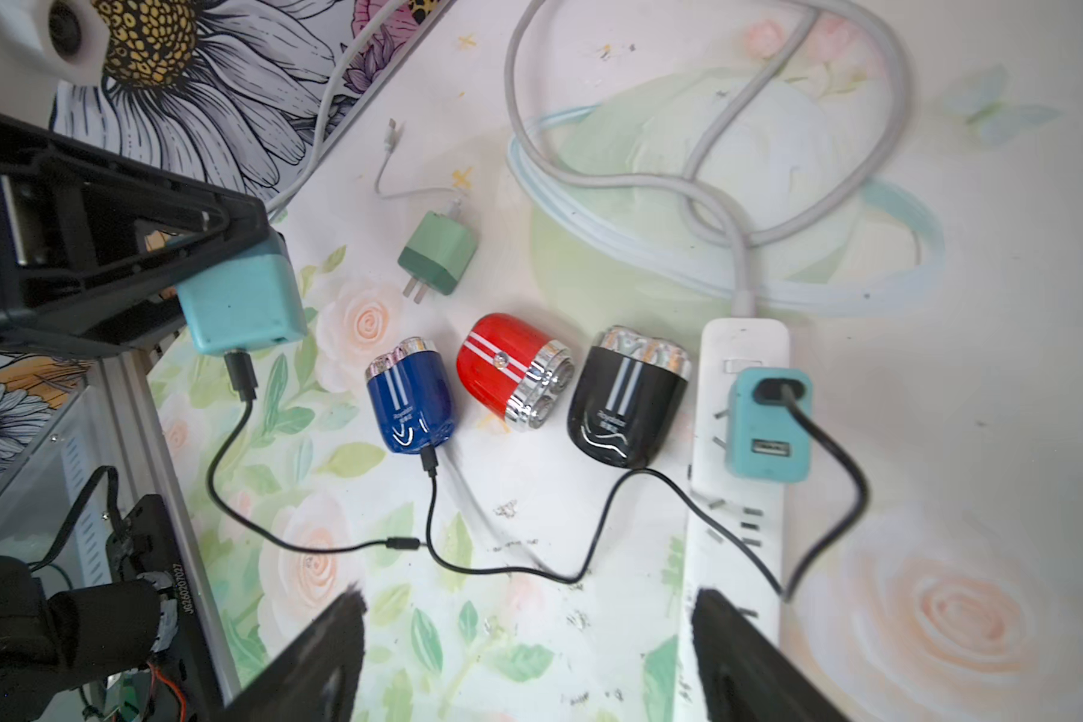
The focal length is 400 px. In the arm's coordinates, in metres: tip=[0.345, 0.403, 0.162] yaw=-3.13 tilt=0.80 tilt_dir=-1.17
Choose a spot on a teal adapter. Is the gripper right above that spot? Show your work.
Teal adapter: pixel (767, 425)
Where the gripper would land: (624, 544)
Gap right in the picture ≈ 0.067 m
Gap up in the picture ≈ 0.049 m
Picture right, in the arm's axes = (cos(yaw), sin(yaw)) = (cos(-3.13), sin(-3.13)) = (-1.000, -0.012)
Picture up, in the arm's axes = (-sin(yaw), cos(yaw)) = (0.012, -1.000)
Move = gap right × picture right + gap up × picture up = 0.067 × (-1.000, -0.012) + 0.049 × (0.012, -1.000) = (-0.066, -0.050) m
New position = tip + move = (0.345, 0.403) + (-0.066, -0.050) = (0.279, 0.353) m
Distance to move = √((-0.066)² + (-0.050)²) = 0.083 m
Lined up (within 0.02 m)? 0.083 ≥ 0.02, so no
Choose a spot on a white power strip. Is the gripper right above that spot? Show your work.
White power strip: pixel (736, 513)
Where the gripper would land: (624, 544)
Gap right in the picture ≈ 0.056 m
Gap up in the picture ≈ 0.018 m
Picture right, in the arm's axes = (cos(yaw), sin(yaw)) = (cos(-3.13), sin(-3.13)) = (-1.000, -0.012)
Picture up, in the arm's axes = (-sin(yaw), cos(yaw)) = (0.012, -1.000)
Move = gap right × picture right + gap up × picture up = 0.056 × (-1.000, -0.012) + 0.018 × (0.012, -1.000) = (-0.056, -0.019) m
New position = tip + move = (0.345, 0.403) + (-0.056, -0.019) = (0.289, 0.384) m
Distance to move = √((-0.056)² + (-0.019)²) = 0.059 m
Lined up (within 0.02 m)? 0.059 ≥ 0.02, so no
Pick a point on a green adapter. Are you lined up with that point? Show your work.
Green adapter: pixel (438, 262)
Where the gripper would land: (624, 544)
Gap right in the picture ≈ -0.118 m
Gap up in the picture ≈ 0.174 m
Picture right, in the arm's axes = (cos(yaw), sin(yaw)) = (cos(-3.13), sin(-3.13)) = (-1.000, -0.012)
Picture up, in the arm's axes = (-sin(yaw), cos(yaw)) = (0.012, -1.000)
Move = gap right × picture right + gap up × picture up = -0.118 × (-1.000, -0.012) + 0.174 × (0.012, -1.000) = (0.120, -0.173) m
New position = tip + move = (0.345, 0.403) + (0.120, -0.173) = (0.465, 0.230) m
Distance to move = √(0.120² + (-0.173)²) = 0.211 m
Lined up (within 0.02 m)? 0.211 ≥ 0.02, so no
